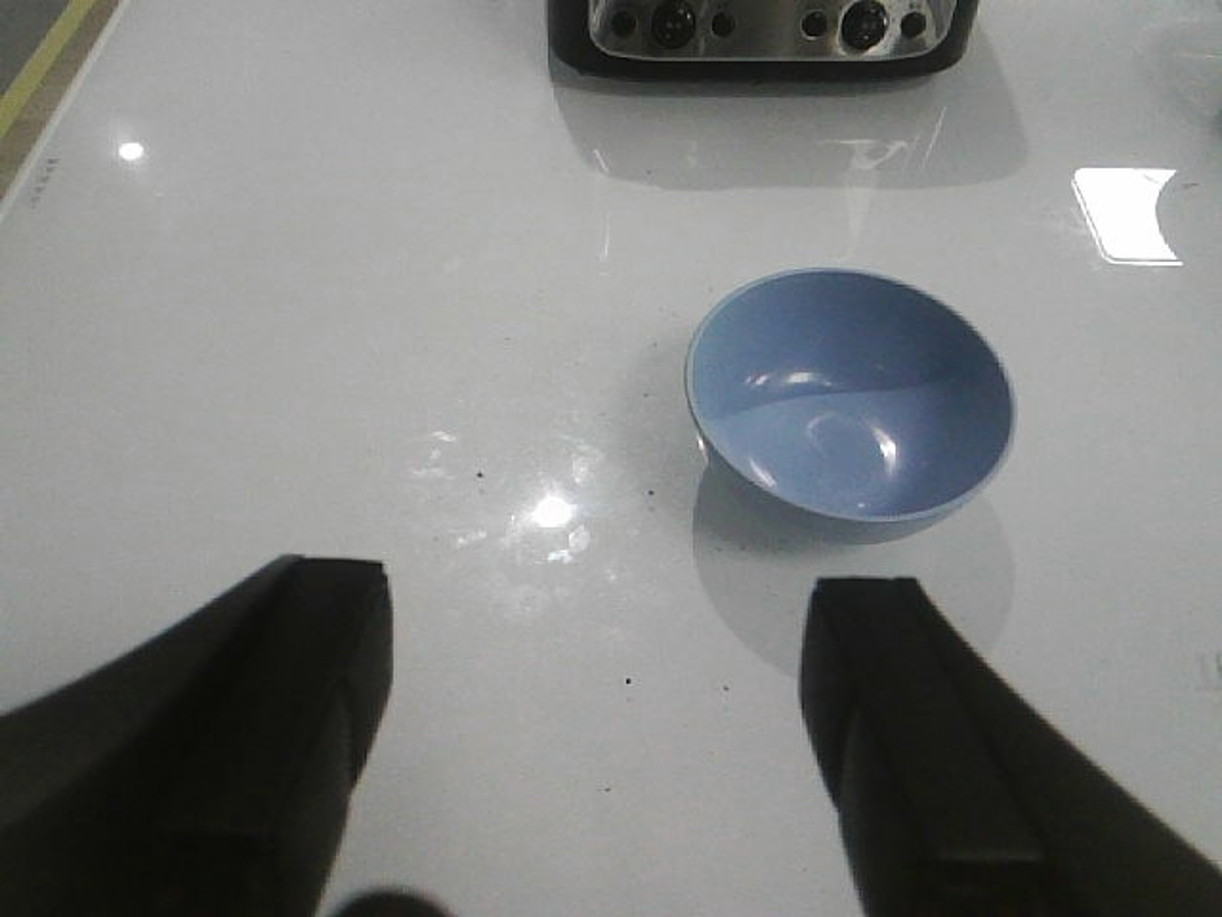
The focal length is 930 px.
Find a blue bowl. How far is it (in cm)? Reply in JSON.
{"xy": [842, 390], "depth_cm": 45.1}
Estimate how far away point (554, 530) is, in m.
0.409
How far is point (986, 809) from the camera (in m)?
0.077
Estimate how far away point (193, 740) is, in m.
0.082
